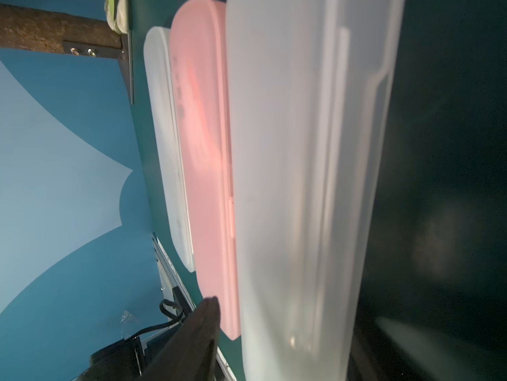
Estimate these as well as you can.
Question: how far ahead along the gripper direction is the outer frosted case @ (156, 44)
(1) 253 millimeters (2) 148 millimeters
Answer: 2

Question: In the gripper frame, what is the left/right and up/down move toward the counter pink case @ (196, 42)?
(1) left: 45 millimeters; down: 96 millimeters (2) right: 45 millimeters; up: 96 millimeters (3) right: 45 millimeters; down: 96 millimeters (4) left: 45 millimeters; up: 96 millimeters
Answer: 4

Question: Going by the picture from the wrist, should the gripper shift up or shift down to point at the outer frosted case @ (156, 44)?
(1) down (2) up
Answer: 2

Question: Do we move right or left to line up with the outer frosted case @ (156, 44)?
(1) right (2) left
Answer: 2

